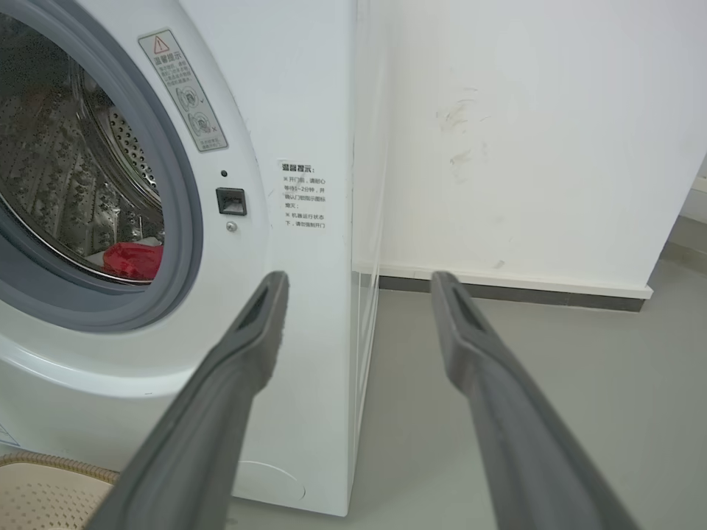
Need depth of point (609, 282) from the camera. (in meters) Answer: 0.912
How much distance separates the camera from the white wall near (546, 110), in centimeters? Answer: 74.5
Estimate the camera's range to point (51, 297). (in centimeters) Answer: 40.9
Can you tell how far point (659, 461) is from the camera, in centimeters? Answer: 59.0
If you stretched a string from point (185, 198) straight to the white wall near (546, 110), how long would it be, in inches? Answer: 29.6
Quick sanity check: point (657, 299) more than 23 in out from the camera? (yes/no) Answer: Yes.
